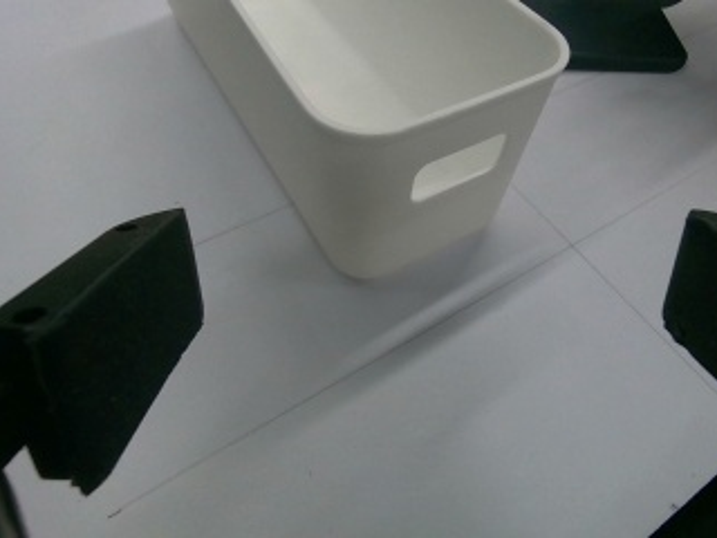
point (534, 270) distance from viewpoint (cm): 22.5
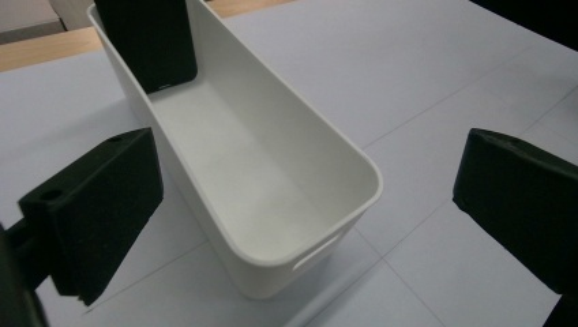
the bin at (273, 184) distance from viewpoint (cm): 27.0
